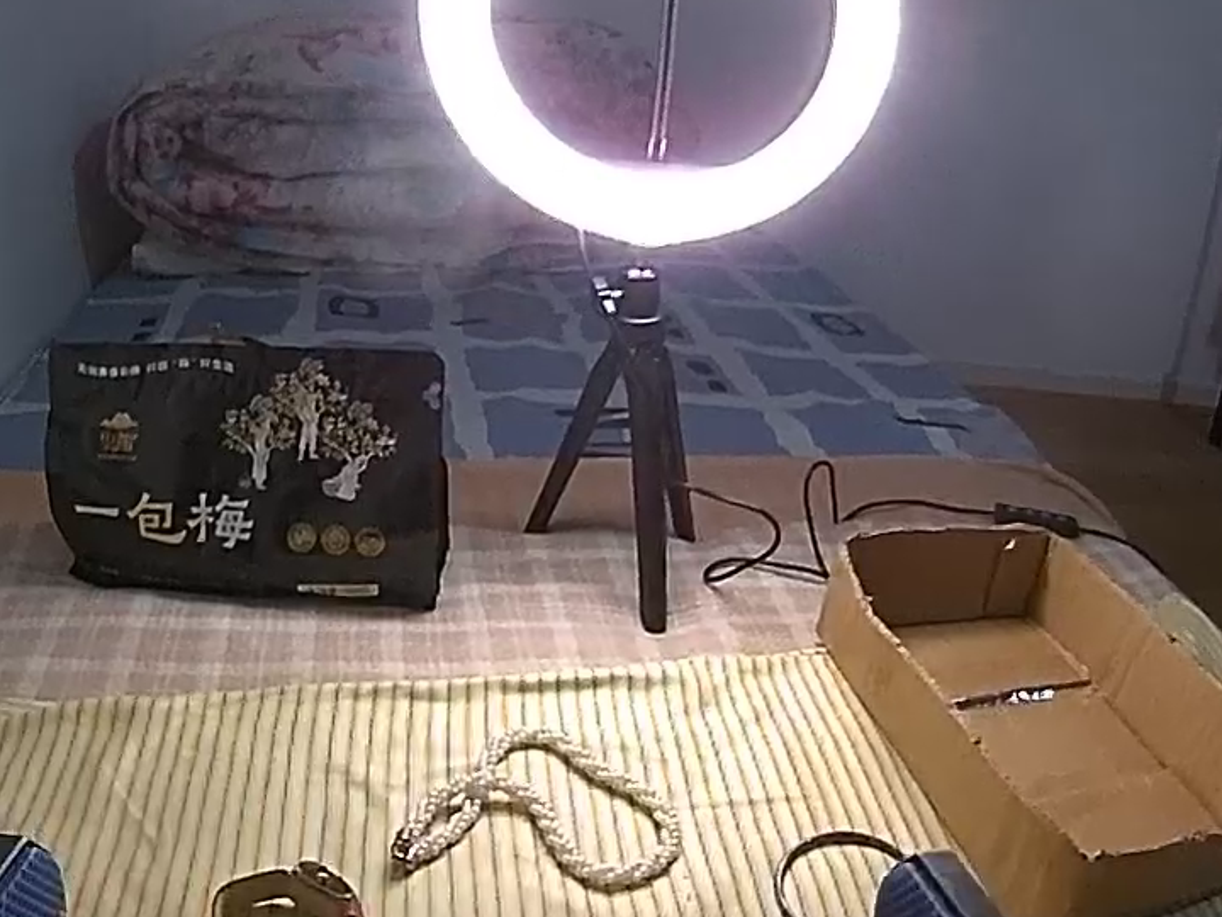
Tell me whether the tripod seen at (639, 352) needs to go down or up in the image to reach the brown leather watch seen at (308, 888). -> down
which direction in depth does the brown leather watch seen at (308, 888) travel to get to the black printed bag seen at (204, 467): farther from the camera or closer to it? -> farther
The brown leather watch seen at (308, 888) is the destination. Which way should the tripod seen at (639, 352) be pushed: left or right? -> left
which way would the black printed bag seen at (204, 467) have to go, left or right, to be in the middle of the frame horizontally? -> right
